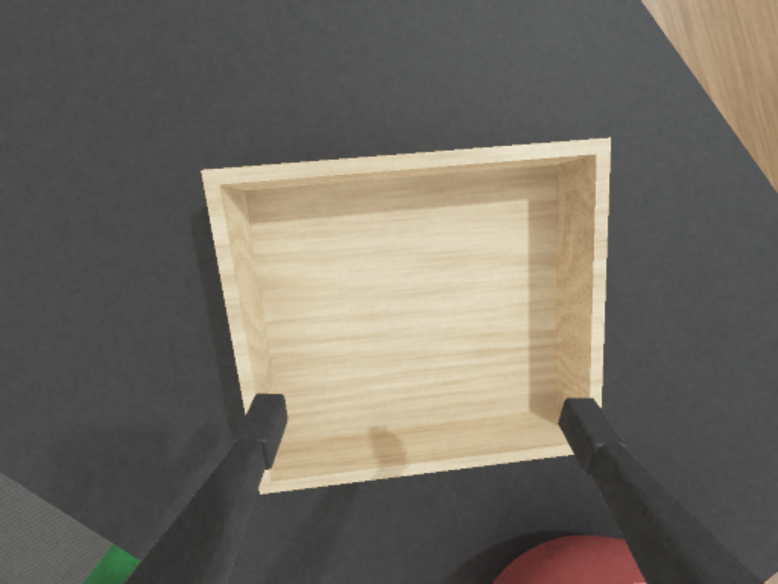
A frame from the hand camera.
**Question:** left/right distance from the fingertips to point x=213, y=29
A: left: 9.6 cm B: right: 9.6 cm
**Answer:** A

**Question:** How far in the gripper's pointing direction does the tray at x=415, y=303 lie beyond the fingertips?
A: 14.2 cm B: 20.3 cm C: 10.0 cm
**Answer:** C

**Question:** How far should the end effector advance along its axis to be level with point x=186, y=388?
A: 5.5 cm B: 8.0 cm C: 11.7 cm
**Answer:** B

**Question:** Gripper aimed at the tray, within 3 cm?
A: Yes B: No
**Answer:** A

